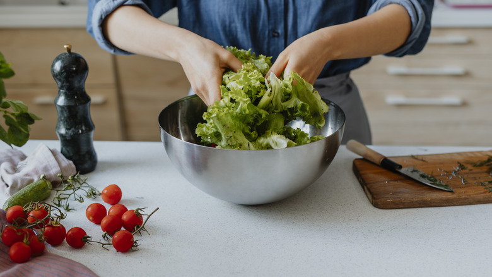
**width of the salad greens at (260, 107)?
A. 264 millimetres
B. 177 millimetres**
B

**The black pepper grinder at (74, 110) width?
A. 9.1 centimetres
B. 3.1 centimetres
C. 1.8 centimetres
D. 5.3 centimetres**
D

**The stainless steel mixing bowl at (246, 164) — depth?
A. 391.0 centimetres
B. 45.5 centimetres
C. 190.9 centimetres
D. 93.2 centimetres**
D

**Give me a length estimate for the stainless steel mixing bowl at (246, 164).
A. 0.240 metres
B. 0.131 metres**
A

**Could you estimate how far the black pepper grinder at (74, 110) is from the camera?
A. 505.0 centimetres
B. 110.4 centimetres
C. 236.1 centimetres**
B

